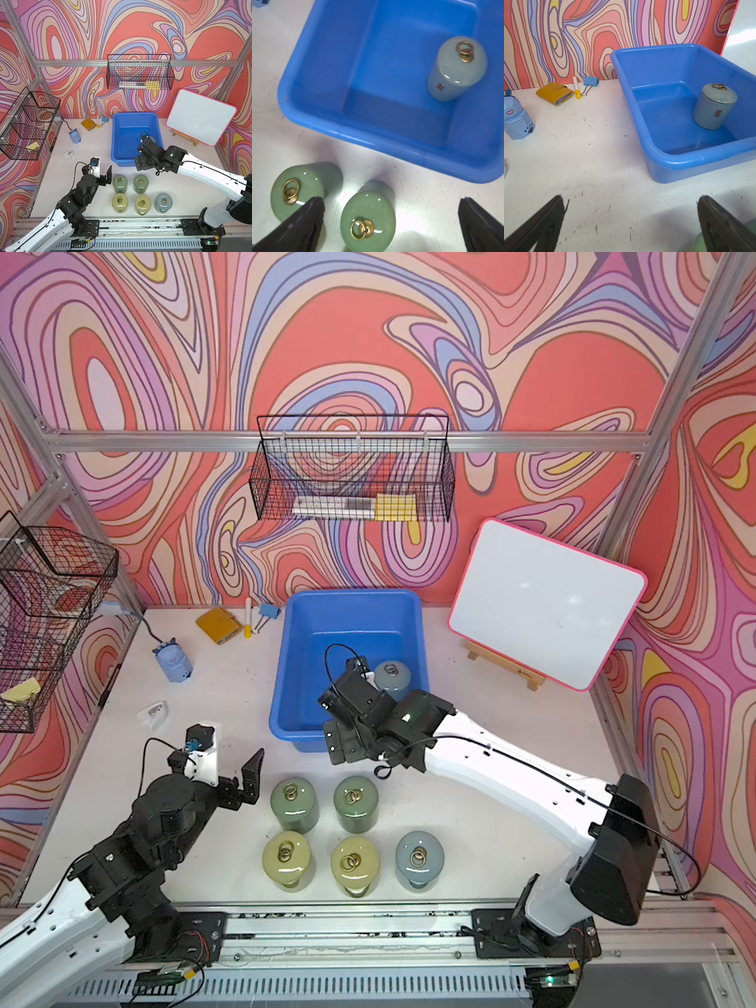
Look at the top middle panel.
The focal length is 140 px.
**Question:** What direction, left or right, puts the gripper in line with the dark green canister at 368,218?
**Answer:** left

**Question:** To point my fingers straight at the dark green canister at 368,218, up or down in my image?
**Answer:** down

